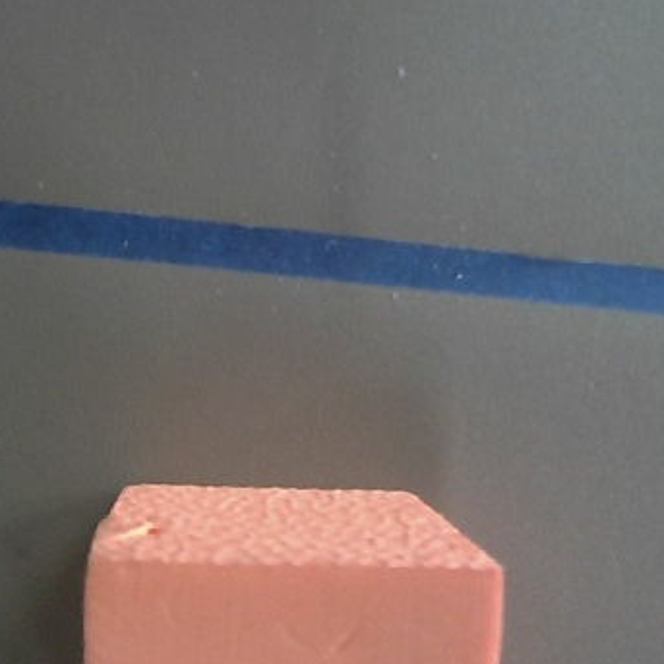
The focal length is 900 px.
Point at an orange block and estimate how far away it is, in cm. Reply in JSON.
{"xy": [273, 626], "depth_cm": 12.6}
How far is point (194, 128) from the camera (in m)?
0.188
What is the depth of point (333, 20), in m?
0.190
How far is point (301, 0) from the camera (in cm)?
19.0
